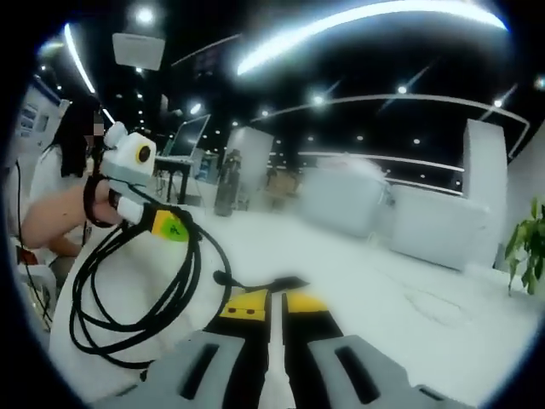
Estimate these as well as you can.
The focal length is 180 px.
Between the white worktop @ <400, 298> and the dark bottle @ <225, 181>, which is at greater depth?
the dark bottle

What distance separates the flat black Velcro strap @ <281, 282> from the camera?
0.24 m

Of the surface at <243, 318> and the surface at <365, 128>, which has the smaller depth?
the surface at <243, 318>

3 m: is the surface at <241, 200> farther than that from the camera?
yes

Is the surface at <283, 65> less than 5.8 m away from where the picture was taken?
yes

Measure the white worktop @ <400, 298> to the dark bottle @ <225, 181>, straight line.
0.58 m

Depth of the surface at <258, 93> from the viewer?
3.53 m

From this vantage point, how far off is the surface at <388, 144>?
4.00 m

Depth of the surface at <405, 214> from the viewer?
0.53 m

